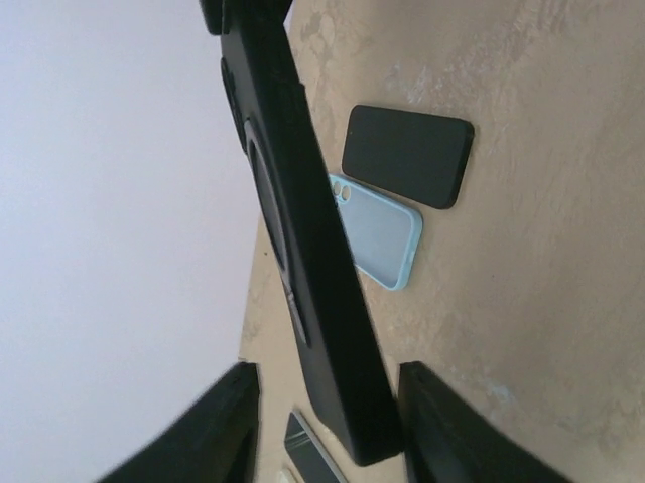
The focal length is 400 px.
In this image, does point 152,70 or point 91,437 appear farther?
point 91,437

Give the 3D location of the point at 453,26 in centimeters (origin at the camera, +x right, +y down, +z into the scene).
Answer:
(10.1, -17.0, 30.6)

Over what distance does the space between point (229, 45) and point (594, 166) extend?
214mm

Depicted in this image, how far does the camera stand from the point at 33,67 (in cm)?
40.5

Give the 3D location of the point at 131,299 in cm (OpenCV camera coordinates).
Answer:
(-27.5, 8.1, 56.1)

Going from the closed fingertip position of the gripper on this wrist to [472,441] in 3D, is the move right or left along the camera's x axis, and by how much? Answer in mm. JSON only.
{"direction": "right", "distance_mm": 20}

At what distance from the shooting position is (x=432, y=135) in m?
0.316

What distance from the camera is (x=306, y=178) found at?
0.090 metres

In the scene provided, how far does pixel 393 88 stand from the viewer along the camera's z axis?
0.363m

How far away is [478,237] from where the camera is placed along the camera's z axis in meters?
0.292

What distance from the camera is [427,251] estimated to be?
1.096ft

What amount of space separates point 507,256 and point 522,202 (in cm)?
3.8

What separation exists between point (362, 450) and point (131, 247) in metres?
0.526

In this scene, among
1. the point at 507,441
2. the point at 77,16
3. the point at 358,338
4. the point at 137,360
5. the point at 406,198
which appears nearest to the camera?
the point at 507,441

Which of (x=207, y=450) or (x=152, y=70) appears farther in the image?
(x=152, y=70)

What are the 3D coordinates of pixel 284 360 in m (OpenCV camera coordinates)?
(-0.056, 0.167, 0.558)

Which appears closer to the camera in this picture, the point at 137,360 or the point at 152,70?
the point at 152,70

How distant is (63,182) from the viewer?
45.9 cm

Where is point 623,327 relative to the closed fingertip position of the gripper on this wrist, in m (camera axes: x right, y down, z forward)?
(0.165, 0.013, 0.121)

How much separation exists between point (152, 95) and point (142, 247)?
0.659 ft

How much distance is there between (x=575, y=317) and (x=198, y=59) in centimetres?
47.9

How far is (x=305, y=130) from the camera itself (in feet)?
0.306

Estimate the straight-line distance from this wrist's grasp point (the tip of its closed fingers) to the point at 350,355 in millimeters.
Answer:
17

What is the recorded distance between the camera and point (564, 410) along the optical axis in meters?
0.244

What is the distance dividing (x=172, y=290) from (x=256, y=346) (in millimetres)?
160

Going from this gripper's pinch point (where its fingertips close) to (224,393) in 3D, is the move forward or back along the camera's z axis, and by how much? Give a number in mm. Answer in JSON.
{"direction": "back", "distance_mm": 22}

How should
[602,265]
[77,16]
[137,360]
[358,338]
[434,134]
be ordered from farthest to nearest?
1. [137,360]
2. [77,16]
3. [434,134]
4. [602,265]
5. [358,338]
